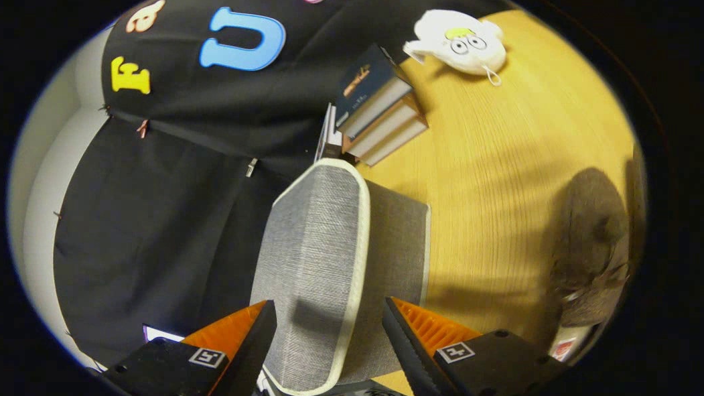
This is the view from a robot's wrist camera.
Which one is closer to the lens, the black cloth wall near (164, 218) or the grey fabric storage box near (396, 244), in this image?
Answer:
The grey fabric storage box
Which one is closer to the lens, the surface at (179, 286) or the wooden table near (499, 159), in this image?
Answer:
The wooden table near (499, 159)
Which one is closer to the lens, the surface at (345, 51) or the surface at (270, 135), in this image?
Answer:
The surface at (345, 51)
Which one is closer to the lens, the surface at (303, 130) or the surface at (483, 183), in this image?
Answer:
The surface at (483, 183)
